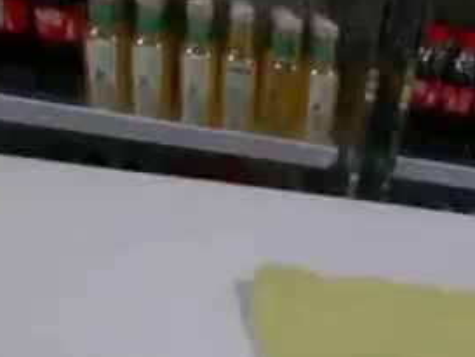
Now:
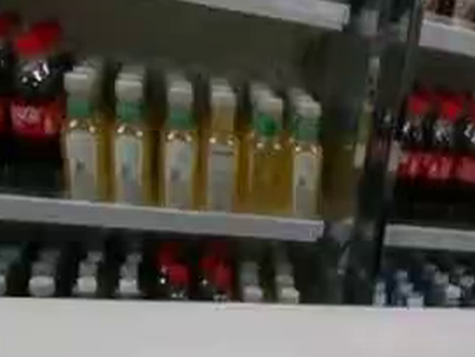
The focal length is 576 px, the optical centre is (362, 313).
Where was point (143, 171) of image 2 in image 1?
[162, 84]
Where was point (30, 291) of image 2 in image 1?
hidden
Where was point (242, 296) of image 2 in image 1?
hidden
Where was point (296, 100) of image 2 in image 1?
[315, 21]
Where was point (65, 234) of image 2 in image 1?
[85, 145]
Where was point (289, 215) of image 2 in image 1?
[303, 139]
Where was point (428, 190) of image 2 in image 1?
[445, 124]
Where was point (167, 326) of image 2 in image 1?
[150, 190]
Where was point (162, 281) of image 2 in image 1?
hidden
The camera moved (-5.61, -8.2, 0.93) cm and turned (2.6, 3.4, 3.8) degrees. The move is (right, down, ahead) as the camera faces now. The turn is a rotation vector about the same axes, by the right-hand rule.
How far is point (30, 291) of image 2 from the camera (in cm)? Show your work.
Match in image 1: hidden, so can't triangulate
Depth ~ 97.7 cm
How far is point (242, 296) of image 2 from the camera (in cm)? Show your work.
Match in image 1: hidden, so can't triangulate
Depth ~ 108.1 cm
